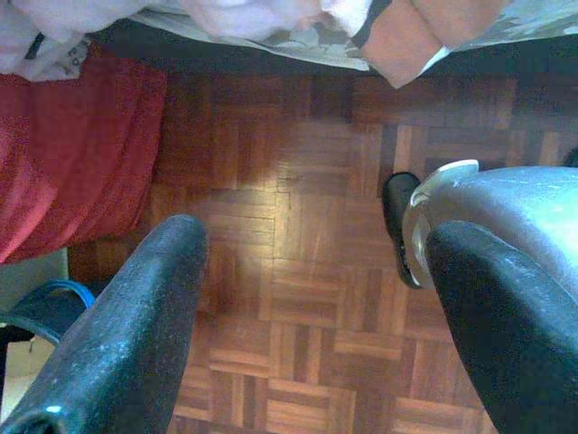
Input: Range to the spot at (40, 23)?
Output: 0.296 m
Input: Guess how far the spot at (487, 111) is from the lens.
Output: 0.576 m
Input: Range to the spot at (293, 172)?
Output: 0.649 m
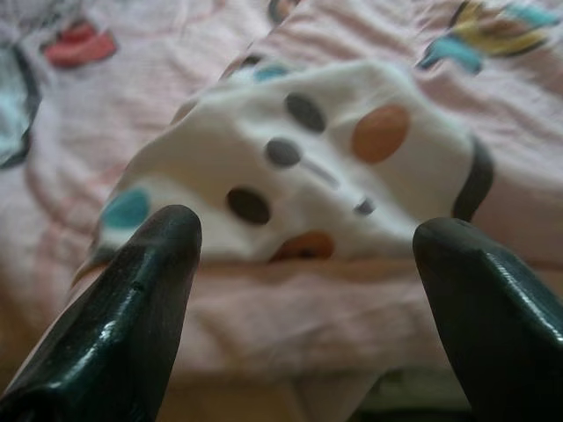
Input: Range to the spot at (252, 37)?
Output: 0.331 m
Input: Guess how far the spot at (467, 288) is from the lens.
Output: 0.075 m
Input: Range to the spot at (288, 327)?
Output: 0.156 m
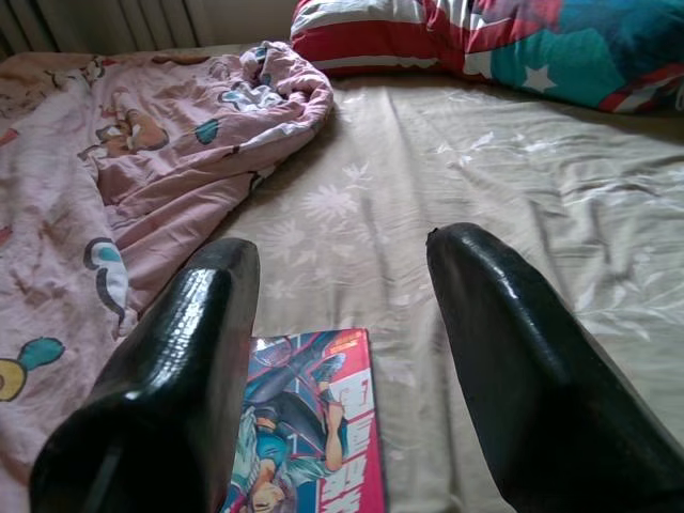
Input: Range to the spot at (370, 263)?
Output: 0.555 m
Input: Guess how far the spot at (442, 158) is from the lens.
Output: 0.740 m
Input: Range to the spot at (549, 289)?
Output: 0.069 m
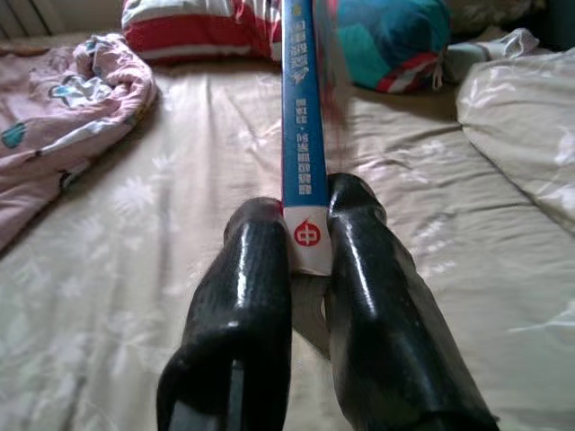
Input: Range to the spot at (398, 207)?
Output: 0.567 m
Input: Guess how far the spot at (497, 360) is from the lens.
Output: 0.381 m
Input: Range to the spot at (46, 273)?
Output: 0.518 m
